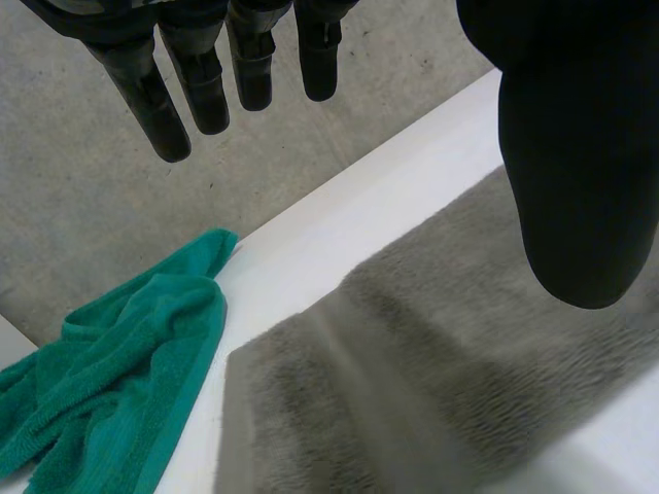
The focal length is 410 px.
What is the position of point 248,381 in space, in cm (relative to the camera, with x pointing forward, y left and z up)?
(29.7, 6.0, -9.6)

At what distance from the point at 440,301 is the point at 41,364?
434 mm

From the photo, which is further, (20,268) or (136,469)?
(20,268)

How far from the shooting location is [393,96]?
0.695 meters

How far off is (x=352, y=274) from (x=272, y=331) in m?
0.084

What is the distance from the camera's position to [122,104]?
1.892ft

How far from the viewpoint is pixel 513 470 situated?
157 mm

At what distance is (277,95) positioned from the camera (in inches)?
25.11

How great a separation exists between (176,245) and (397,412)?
0.533 m

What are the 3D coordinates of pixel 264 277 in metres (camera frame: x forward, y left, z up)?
(0.459, 0.075, -0.031)

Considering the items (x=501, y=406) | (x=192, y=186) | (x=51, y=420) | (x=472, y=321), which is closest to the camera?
(x=501, y=406)

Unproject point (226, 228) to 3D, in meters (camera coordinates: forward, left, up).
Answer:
(0.666, 0.172, 0.035)

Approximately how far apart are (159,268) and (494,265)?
17.79 inches

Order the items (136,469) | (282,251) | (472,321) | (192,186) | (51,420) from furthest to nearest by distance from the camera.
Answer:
(192,186)
(282,251)
(51,420)
(136,469)
(472,321)

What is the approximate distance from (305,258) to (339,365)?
194 millimetres

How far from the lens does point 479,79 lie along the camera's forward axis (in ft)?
2.378

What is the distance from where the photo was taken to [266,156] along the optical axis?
657 mm

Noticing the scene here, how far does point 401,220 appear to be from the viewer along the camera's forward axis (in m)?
0.386

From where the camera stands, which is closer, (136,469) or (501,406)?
(501,406)

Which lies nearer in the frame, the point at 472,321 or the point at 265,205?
the point at 472,321

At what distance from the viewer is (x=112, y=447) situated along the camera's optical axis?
0.301m

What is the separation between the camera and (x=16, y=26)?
1.709ft

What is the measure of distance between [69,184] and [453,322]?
585 mm
